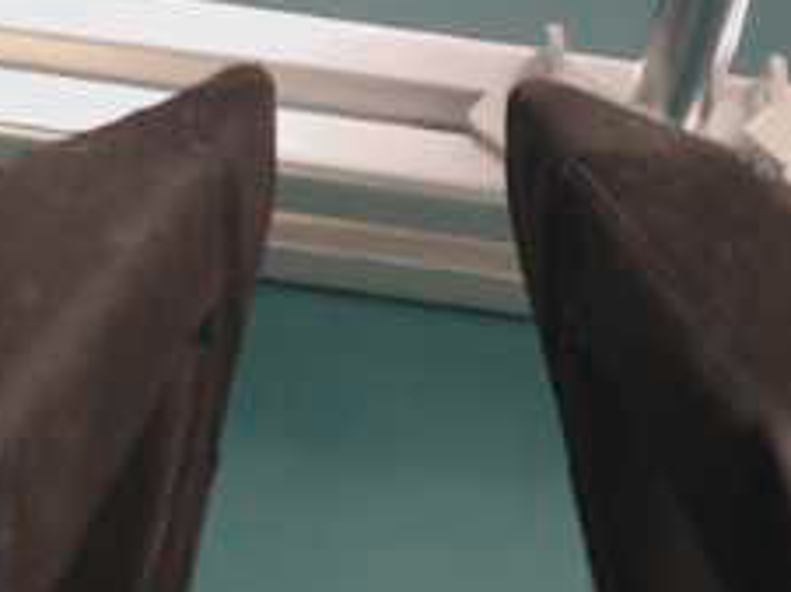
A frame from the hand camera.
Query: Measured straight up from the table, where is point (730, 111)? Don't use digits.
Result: three centimetres
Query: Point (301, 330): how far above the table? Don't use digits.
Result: zero centimetres
